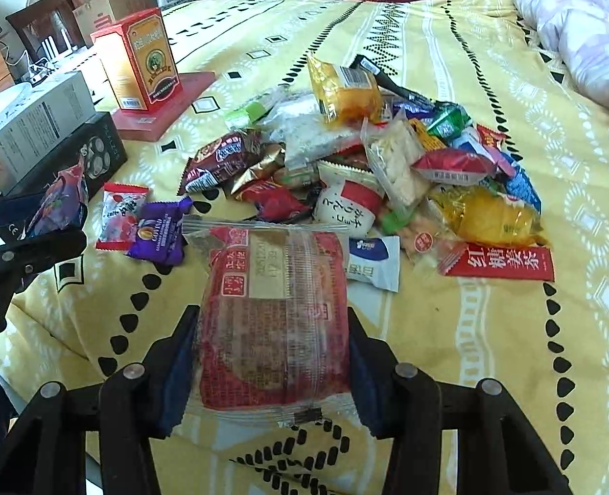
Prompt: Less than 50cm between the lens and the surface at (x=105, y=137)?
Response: yes

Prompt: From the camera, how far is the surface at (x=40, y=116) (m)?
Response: About 0.19m.

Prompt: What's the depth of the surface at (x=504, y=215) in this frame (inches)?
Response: It's 7in away.

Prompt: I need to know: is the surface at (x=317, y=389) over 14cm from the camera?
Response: no

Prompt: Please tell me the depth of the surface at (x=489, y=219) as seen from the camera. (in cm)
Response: Its depth is about 20cm.

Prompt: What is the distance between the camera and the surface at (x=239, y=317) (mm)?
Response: Approximately 104mm.

